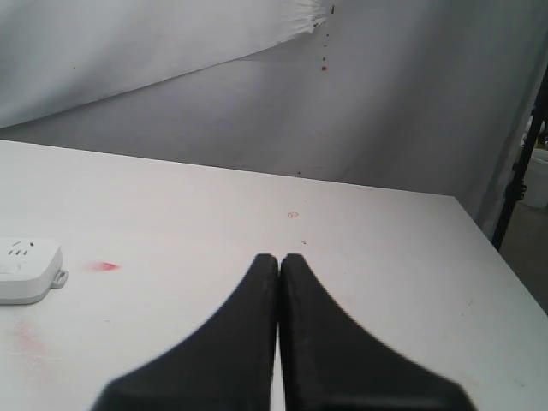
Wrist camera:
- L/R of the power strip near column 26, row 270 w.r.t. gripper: Left.
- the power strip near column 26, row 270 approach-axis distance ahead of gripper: 226 mm.
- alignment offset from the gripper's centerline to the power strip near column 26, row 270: Left: 215 mm, down: 124 mm.
